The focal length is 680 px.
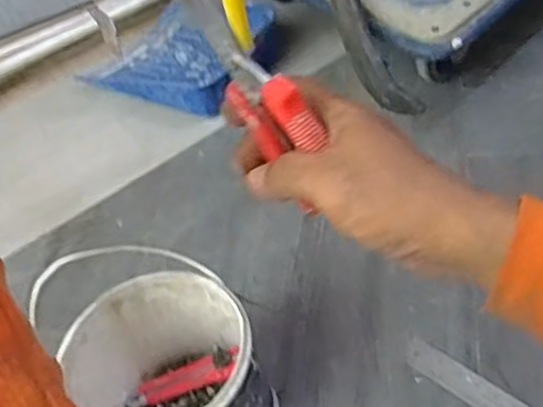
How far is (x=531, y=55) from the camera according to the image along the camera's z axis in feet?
3.643

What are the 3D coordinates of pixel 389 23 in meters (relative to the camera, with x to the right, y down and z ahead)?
(0.163, -0.242, 0.904)

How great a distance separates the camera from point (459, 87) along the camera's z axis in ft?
3.546

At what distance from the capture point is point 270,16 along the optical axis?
1186 millimetres

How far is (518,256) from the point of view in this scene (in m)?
0.301

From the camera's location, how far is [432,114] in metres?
1.058

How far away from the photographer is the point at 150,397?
809 mm

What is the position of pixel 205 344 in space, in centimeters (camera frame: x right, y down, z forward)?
(-7.2, 17.0, 83.3)

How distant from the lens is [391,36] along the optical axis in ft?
2.987

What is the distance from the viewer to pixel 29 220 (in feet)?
3.544

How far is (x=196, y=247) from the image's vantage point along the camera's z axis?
38.30 inches

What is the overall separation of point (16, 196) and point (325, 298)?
533 mm

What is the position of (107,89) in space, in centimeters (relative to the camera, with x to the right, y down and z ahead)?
(-25.8, -18.7, 119.1)
